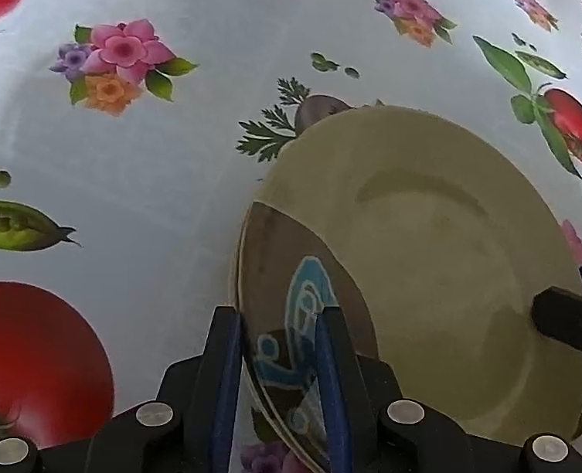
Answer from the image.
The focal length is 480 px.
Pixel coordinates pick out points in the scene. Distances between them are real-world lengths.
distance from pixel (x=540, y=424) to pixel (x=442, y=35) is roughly 22.8 cm
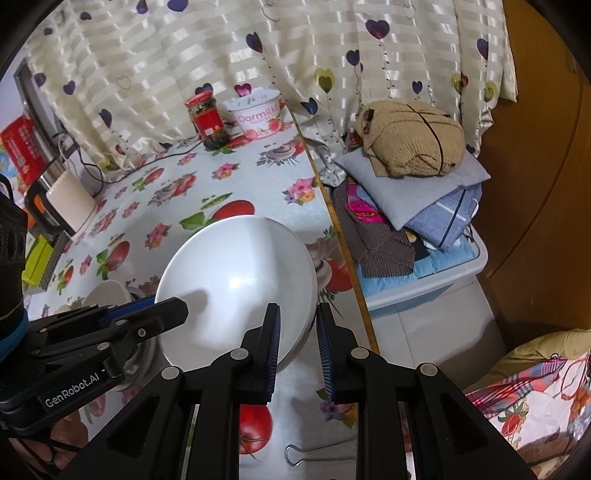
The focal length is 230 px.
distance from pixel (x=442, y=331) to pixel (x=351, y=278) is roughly 80.3 cm
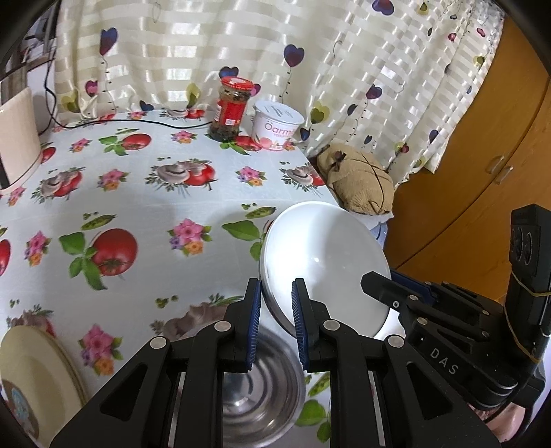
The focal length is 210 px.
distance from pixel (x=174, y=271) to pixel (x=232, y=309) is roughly 16.1 cm
